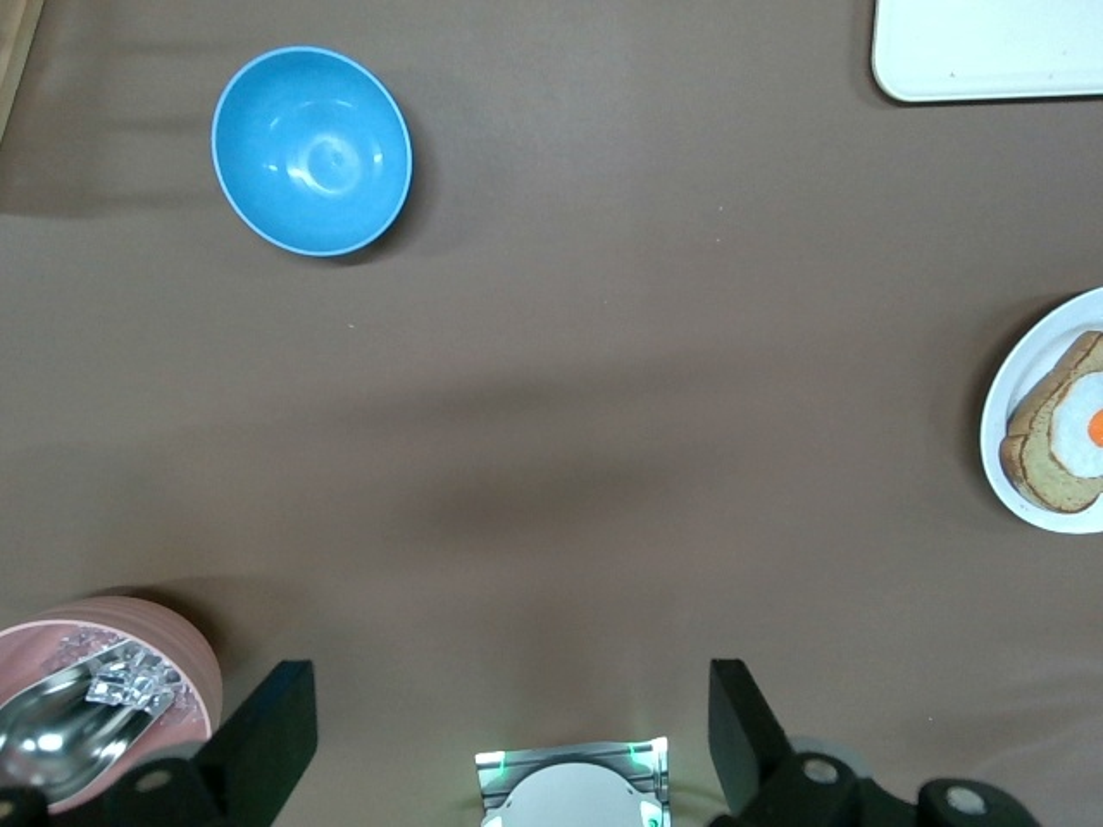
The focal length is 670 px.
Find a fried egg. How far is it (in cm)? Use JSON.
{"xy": [1078, 417], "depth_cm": 56.1}
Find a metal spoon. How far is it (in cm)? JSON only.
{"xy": [62, 739], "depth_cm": 56.8}
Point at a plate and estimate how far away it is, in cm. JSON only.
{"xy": [1043, 345], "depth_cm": 55.9}
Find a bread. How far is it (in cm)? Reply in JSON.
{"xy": [1036, 472], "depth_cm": 56.3}
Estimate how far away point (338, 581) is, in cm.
60.6
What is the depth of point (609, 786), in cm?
65.9
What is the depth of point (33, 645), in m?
0.570
